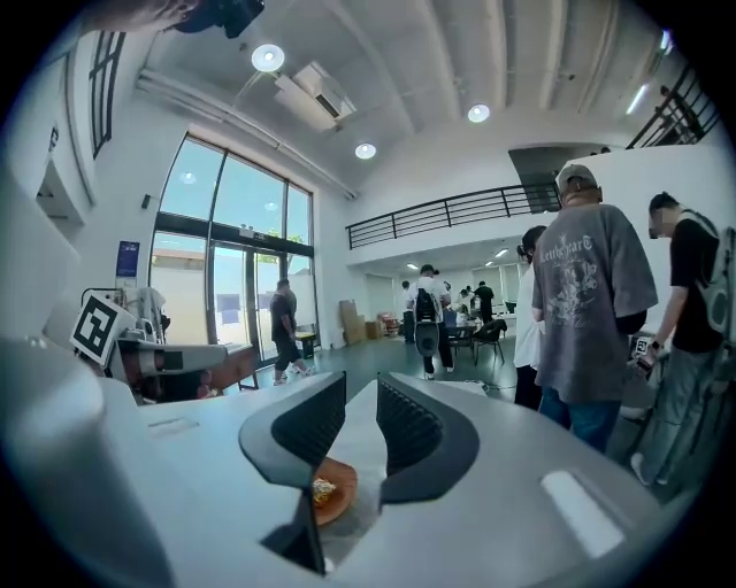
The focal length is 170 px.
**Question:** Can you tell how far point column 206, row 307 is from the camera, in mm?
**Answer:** About 2246 millimetres

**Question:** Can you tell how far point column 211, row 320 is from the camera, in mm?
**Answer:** About 2285 millimetres

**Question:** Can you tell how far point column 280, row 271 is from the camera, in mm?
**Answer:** About 3654 millimetres

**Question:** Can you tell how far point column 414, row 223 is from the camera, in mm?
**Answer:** About 4461 millimetres

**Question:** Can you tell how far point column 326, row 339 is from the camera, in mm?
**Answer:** About 4284 millimetres

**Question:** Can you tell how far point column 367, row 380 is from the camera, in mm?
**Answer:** About 2495 millimetres

